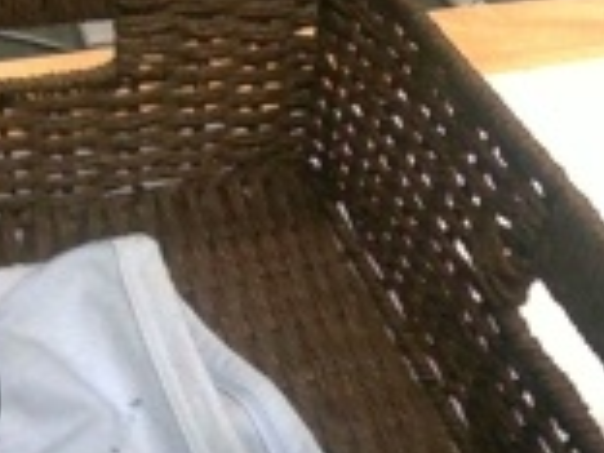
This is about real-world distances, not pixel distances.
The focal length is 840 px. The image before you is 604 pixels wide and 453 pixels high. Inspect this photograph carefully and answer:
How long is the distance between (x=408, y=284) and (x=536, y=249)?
88 mm

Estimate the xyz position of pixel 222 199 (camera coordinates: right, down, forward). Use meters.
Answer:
(-0.033, -0.011, 0.361)

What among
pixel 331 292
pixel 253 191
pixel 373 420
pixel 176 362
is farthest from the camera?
pixel 253 191

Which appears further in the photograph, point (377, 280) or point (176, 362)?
point (377, 280)

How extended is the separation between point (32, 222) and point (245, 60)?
0.349 feet

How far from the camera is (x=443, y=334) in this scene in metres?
0.295

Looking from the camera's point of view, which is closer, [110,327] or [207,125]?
[110,327]

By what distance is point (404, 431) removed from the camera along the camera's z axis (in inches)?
11.52

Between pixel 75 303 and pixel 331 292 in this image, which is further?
pixel 331 292

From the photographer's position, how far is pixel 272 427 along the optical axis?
0.815ft

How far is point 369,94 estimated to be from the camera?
1.018 feet

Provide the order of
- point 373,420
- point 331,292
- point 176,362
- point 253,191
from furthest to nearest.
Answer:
point 253,191 → point 331,292 → point 373,420 → point 176,362

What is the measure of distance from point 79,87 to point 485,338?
171 millimetres

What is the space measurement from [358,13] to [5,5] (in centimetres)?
12.0

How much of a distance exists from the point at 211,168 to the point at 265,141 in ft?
0.085

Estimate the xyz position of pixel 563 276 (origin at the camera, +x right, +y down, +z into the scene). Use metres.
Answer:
(0.070, 0.013, 0.222)

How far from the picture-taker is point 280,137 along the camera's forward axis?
36.2 centimetres

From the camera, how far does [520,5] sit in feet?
1.871

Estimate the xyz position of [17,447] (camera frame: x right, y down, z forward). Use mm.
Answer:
(-74, 58, 222)

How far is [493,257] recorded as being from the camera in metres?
0.251

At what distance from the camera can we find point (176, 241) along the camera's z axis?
13.49 inches

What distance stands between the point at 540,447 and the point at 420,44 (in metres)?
0.131

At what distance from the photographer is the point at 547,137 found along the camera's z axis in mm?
433
